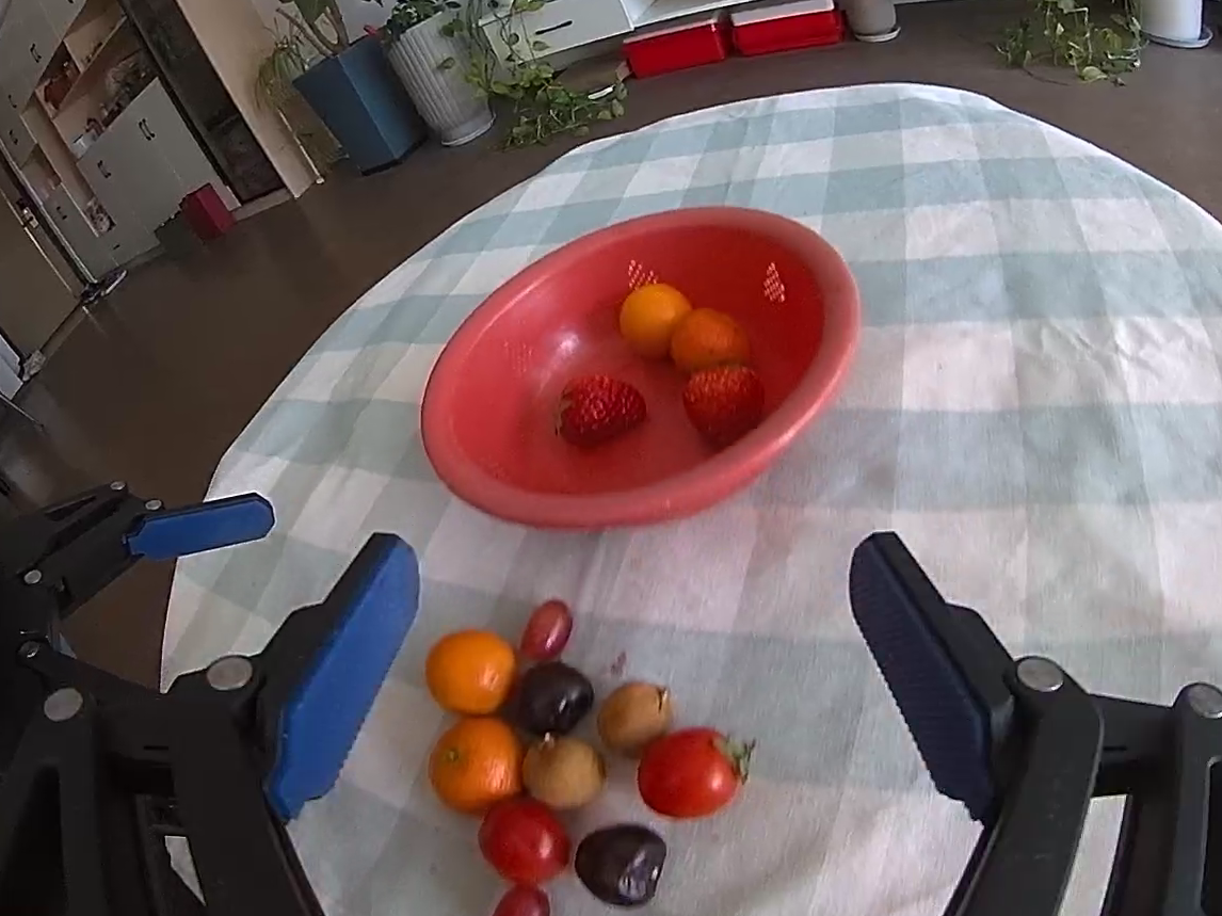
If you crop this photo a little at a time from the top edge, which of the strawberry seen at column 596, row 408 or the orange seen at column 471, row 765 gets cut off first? the strawberry
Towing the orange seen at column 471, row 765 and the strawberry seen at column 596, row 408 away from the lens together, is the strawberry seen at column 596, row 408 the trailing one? no
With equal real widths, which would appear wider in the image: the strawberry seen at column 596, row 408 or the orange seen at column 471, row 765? the orange
